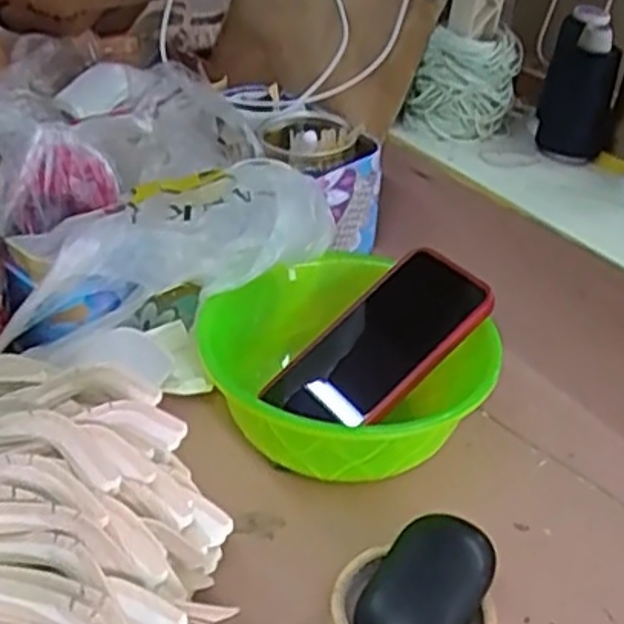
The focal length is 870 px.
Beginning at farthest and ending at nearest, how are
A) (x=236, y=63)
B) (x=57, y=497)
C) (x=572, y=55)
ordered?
(x=236, y=63)
(x=572, y=55)
(x=57, y=497)

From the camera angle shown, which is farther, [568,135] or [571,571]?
[568,135]

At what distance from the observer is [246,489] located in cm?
54.3

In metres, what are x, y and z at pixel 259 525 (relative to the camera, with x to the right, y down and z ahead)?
(-0.031, 0.129, 0.524)

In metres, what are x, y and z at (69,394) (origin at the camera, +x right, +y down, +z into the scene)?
(-0.138, 0.047, 0.498)

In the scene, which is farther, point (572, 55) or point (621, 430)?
point (572, 55)

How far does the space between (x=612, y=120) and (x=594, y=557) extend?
412mm

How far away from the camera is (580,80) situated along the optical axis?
2.424ft

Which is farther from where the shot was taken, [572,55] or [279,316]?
[572,55]

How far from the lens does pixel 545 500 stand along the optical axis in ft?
1.810

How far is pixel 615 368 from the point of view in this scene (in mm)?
646

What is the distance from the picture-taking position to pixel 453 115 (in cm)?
77.4

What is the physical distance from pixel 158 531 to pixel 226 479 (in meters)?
0.111

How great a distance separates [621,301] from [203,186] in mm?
321

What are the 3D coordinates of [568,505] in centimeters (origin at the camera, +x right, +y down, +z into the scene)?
(16.4, 12.4, 55.0)

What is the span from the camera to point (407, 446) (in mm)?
510

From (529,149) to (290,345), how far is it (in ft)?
1.019

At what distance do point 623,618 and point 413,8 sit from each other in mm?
539

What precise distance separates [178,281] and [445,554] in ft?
0.826

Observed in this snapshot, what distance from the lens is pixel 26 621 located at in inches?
15.08

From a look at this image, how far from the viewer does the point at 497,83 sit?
0.766m

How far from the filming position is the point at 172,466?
0.495 metres

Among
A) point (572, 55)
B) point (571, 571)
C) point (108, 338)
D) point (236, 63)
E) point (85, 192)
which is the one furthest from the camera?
point (236, 63)
